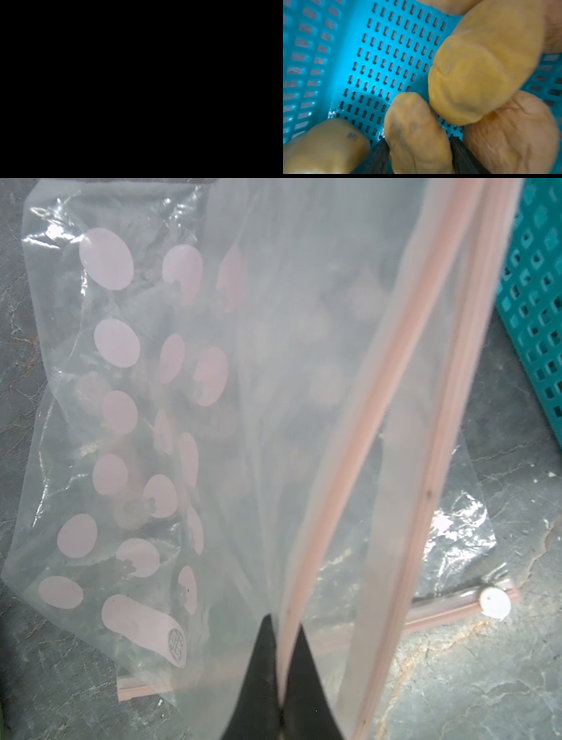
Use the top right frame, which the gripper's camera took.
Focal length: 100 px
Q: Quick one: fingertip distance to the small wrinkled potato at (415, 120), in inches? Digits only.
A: 1.6
